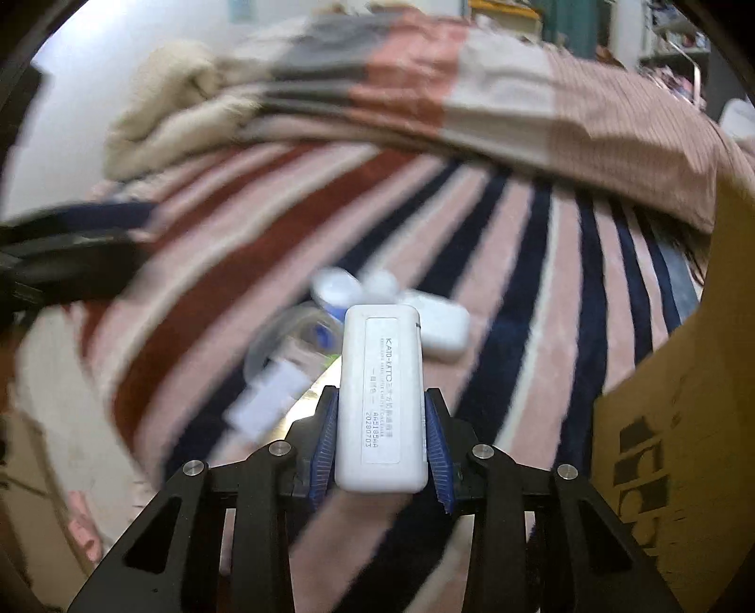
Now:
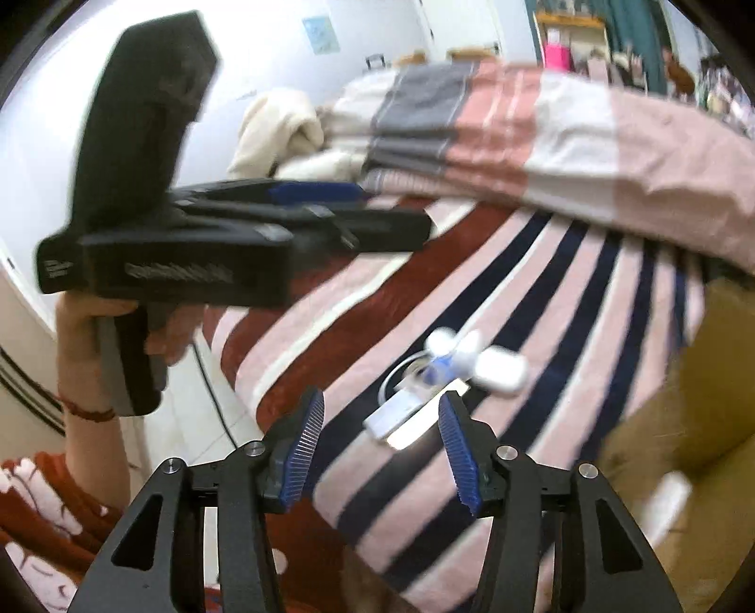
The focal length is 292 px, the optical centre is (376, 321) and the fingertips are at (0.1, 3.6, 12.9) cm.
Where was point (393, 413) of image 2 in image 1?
[271, 397]
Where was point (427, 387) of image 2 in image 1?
[318, 352]
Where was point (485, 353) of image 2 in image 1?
[407, 302]
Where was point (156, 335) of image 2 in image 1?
out of view
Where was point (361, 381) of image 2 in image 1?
[217, 354]
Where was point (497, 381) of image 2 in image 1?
[433, 339]
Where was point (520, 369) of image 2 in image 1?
[460, 322]
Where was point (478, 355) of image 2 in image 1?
[397, 304]
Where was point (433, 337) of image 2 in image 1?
[321, 280]
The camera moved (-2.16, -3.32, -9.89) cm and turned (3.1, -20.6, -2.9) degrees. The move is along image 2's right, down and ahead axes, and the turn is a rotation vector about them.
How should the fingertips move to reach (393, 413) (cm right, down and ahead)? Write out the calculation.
Same point in image 1: (271, 397)
Lens distortion: too large to triangulate
Depth: about 25.4 cm
Right of the camera: about 1.6 cm
Down from the camera: about 8.3 cm
Offset = (right, down, depth) - fingertips = (1.6, 8.3, 25.4) - (0.1, 3.6, 12.9) = (1.5, 4.7, 12.5) cm
Between the fingers? no
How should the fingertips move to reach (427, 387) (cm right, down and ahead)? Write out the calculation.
Same point in image 1: (318, 352)
Lens distortion: too large to triangulate
Depth: about 26.7 cm
Right of the camera: about 4.8 cm
Down from the camera: about 6.2 cm
Offset = (right, down, depth) - fingertips = (4.8, 6.2, 26.7) - (0.1, 3.6, 12.9) = (4.7, 2.6, 13.8) cm
Between the fingers? no
